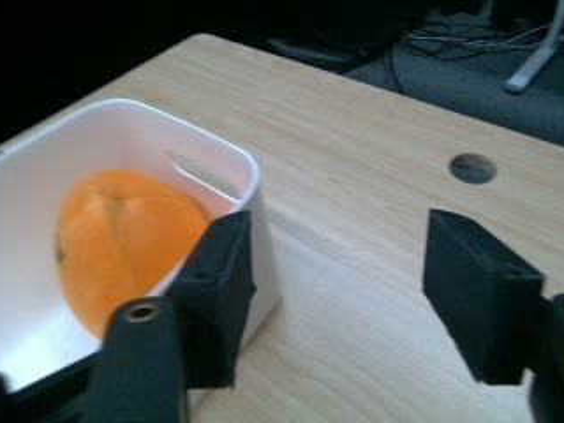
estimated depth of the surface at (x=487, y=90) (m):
1.529
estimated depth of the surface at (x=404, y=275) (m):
0.342
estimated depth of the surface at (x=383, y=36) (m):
1.669
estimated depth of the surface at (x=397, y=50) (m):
1.805
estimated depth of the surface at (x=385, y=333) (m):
0.312
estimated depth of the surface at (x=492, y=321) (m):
0.069
